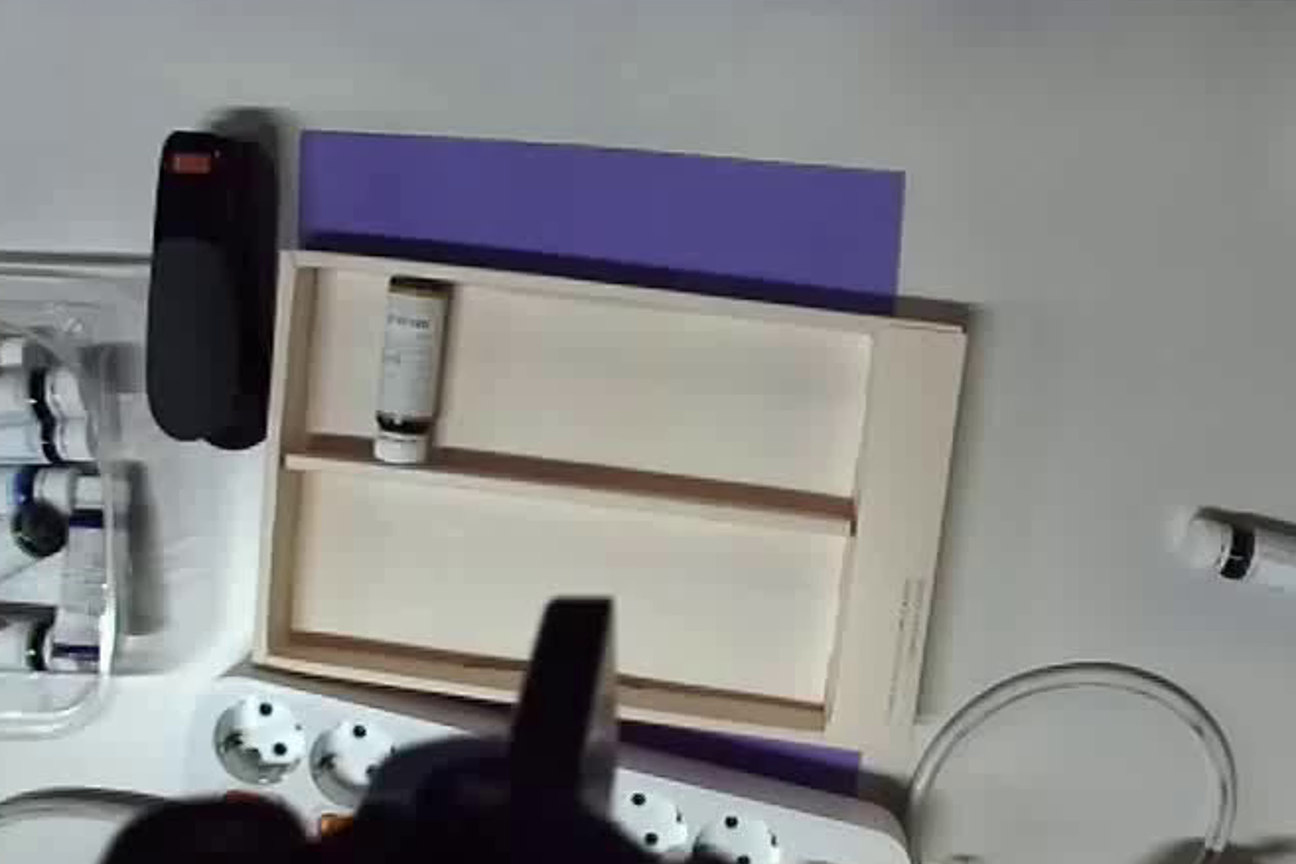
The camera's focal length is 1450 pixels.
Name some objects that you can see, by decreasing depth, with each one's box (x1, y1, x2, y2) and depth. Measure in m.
wooden tray: [256, 251, 965, 767], 0.630 m
small white bottle: [49, 477, 108, 669], 0.626 m
purple paper sheet: [298, 130, 905, 310], 0.615 m
small white bottle: [373, 276, 450, 466], 0.607 m

